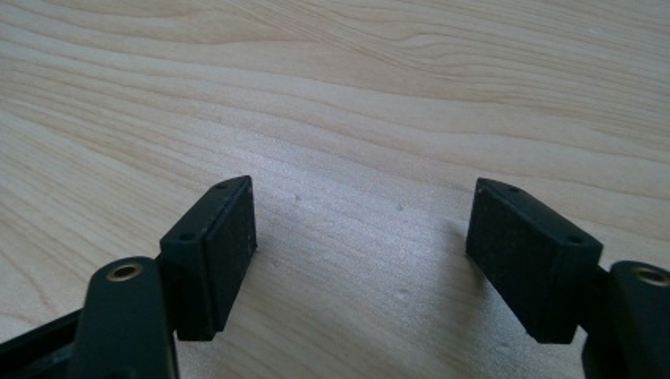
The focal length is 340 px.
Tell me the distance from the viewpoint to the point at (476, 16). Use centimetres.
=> The z-distance from the camera to the point at (476, 16) is 15.6 centimetres.
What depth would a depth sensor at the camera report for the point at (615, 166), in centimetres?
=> The distance from the camera to the point at (615, 166) is 11.8 centimetres.
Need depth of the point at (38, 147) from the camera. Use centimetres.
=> Measured from the camera, the point at (38, 147) is 12.2 centimetres away.
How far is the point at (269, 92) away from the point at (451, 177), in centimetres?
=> The vector from the point at (269, 92) to the point at (451, 177) has a length of 7.5 centimetres.
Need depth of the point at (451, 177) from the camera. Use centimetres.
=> The point at (451, 177) lies at roughly 11.6 centimetres from the camera.
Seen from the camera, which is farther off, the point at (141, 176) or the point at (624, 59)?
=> In terms of distance to the camera, between the point at (141, 176) and the point at (624, 59) the larger belongs to the point at (624, 59).
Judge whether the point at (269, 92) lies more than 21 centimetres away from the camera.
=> no
